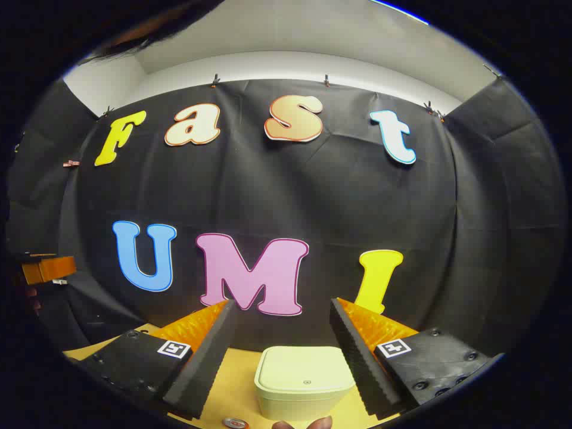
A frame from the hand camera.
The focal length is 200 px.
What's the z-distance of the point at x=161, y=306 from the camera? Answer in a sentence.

The image puts the point at x=161, y=306 at a depth of 0.56 m.

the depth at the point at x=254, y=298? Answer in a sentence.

The distance from the camera to the point at x=254, y=298 comes out to 0.55 m.

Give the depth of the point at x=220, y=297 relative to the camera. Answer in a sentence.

The z-distance from the camera to the point at x=220, y=297 is 0.55 m.

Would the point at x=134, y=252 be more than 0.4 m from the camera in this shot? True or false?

True

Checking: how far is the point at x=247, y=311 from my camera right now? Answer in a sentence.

The range from the camera to the point at x=247, y=311 is 0.56 m.

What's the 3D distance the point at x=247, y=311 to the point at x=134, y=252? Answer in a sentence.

Measured in 3D, the distance from the point at x=247, y=311 to the point at x=134, y=252 is 0.48 m.

